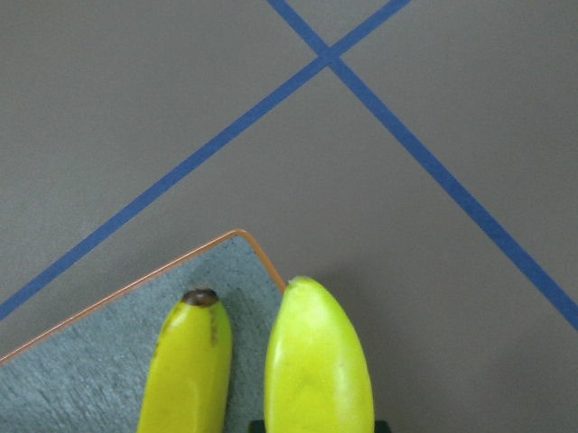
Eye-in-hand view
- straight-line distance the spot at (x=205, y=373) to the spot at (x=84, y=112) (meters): 0.24
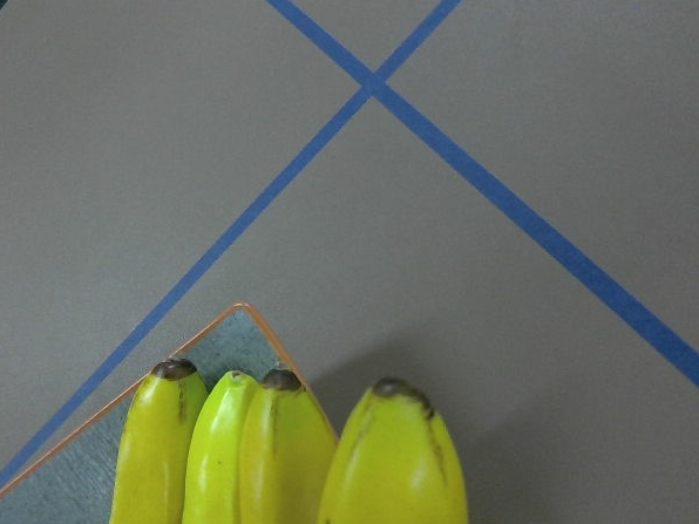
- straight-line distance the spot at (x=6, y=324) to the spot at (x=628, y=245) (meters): 0.43
